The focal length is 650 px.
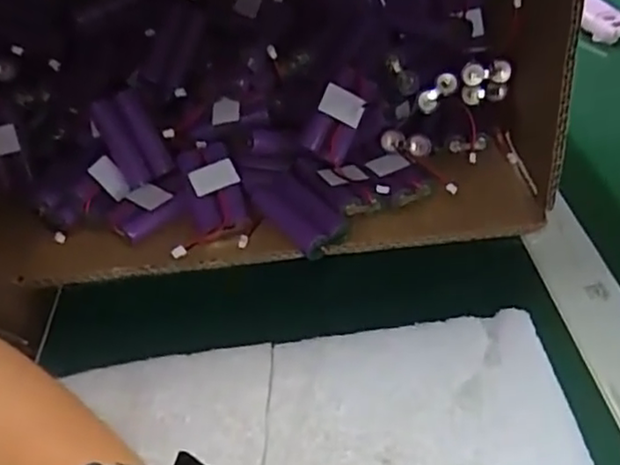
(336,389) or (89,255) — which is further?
(89,255)

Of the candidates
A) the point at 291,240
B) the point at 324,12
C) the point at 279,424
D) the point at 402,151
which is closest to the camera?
the point at 279,424

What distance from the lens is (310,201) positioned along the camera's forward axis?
17.09 inches

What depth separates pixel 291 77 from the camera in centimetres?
46.5

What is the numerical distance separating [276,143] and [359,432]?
0.726ft

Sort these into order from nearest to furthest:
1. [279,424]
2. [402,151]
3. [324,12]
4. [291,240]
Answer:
[279,424]
[291,240]
[402,151]
[324,12]

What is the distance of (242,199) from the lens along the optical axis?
17.43 inches

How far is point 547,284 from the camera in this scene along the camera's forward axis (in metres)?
0.390

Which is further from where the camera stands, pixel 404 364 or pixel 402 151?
pixel 402 151

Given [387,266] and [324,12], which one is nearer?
[387,266]

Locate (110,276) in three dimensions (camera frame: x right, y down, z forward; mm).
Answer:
(-128, 28, 429)

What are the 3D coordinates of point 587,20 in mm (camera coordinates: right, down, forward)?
(285, -218, 653)

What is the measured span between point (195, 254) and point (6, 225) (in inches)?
5.52

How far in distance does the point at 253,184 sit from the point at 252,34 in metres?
0.126

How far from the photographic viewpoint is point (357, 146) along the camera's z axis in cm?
46.7

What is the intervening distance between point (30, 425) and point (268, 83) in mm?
281

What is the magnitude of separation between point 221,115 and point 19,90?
0.147 meters

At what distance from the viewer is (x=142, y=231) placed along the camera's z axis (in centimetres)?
44.2

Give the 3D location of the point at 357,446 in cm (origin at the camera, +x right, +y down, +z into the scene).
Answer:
(2.2, 9.9, 30.5)

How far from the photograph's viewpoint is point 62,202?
17.83 inches

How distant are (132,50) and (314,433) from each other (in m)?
0.334

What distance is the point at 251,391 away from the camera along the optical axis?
33.7 cm

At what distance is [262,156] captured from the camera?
0.459 metres
